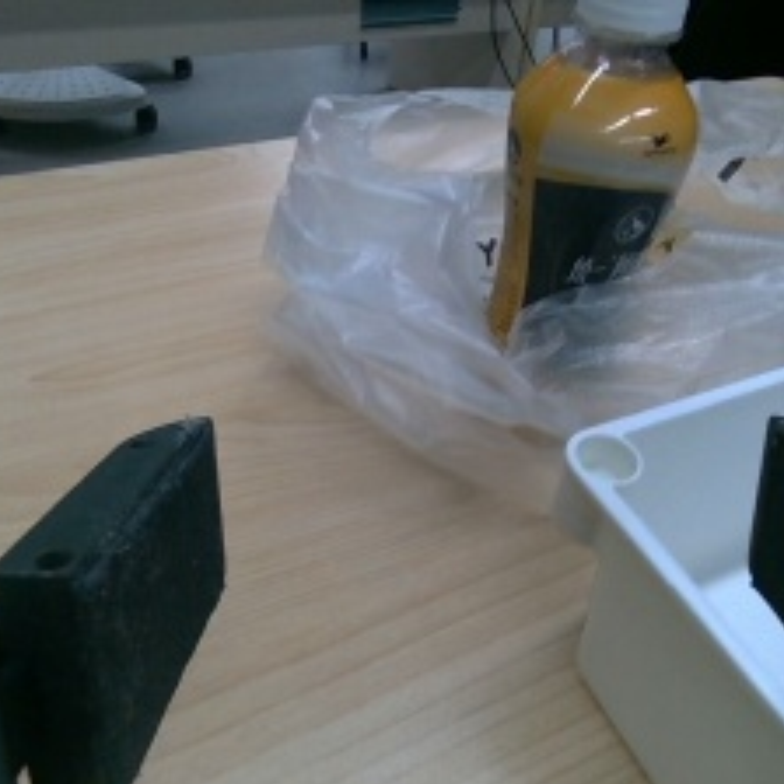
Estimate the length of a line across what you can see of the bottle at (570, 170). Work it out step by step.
Physical size ≈ 5.3 cm
Endpoints: (507, 163), (681, 183)
Size in the image = sqrt((681 - 507)^2 + (183 - 163)^2) = 175 px
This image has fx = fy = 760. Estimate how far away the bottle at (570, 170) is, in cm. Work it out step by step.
Depth = focal length * physical size / size in the image = 760 * 5.3 / 175 = 23.0 cm
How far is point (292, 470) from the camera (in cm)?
28.4
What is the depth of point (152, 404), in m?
0.303
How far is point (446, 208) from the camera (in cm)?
26.1
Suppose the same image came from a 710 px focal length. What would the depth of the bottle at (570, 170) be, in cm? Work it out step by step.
Depth = focal length * physical size / size in the image = 710 * 5.3 / 175 = 21.5 cm
